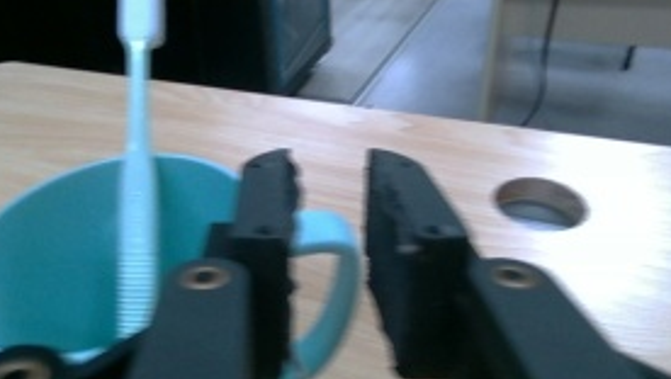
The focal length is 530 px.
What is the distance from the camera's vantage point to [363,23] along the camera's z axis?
247.9cm

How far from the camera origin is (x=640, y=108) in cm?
173.7

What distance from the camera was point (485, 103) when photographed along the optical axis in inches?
60.96

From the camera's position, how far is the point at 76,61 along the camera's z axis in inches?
54.31

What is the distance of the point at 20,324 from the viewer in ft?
0.507

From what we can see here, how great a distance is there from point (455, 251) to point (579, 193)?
272 mm

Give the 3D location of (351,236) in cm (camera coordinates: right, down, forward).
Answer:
(0.4, 1.4, 16.5)

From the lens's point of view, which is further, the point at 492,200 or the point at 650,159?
the point at 650,159

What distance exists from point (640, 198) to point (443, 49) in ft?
6.459

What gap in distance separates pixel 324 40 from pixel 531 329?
2099mm

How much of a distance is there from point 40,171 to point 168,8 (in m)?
1.106

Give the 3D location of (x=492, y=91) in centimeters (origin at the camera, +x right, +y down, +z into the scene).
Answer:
(44.8, -28.6, 155.9)

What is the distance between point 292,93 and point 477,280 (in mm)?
1812

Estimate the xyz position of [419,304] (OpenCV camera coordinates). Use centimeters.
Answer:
(1.2, 1.7, 7.9)

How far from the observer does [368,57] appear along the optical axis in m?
2.153

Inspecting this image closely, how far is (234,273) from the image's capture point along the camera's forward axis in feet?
0.228

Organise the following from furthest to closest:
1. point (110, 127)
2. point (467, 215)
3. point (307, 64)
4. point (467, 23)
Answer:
point (467, 23) > point (307, 64) > point (110, 127) > point (467, 215)

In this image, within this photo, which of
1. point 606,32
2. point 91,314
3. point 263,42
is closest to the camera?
point 91,314

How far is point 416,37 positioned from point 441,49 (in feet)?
0.578

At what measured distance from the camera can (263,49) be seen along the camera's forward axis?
4.929 ft

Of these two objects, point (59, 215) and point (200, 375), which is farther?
point (59, 215)

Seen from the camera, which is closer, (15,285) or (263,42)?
(15,285)

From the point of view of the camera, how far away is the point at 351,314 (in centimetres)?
18.4
